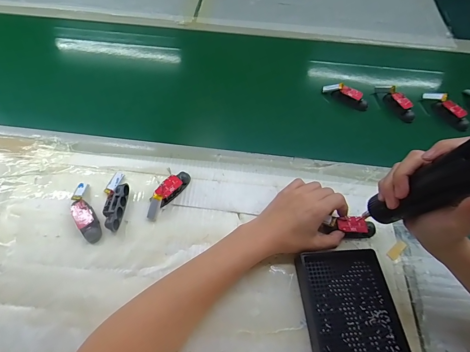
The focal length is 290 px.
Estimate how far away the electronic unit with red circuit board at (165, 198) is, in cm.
40.4
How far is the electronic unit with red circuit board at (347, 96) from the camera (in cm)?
52.2
